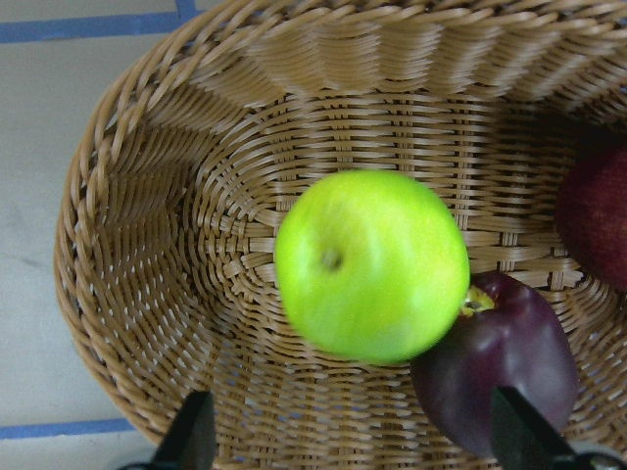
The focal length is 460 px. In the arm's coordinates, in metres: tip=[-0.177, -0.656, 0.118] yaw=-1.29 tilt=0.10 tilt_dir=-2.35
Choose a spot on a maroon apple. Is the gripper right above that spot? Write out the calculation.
Maroon apple: pixel (506, 340)
Spot straight below the gripper: (339, 354)
Offset right in the image ≈ 0.073 m
Offset up in the image ≈ 0.002 m
Image right, in the arm's axes = (cos(yaw), sin(yaw)) = (cos(-1.29), sin(-1.29)) = (0.277, -0.961)
Image up, in the arm's axes = (-sin(yaw), cos(yaw)) = (0.961, 0.277)
Move = offset right * image right + offset up * image up = 0.073 * (0.277, -0.961) + 0.002 * (0.961, 0.277) = (0.022, -0.070) m
New position = tip + move = (-0.177, -0.656) + (0.022, -0.070) = (-0.155, -0.726) m
Length of the move = sqrt(0.022^2 + (-0.070)^2) = 0.073 m
Lined up (within 0.02 m)? 0.073 >= 0.02, so no
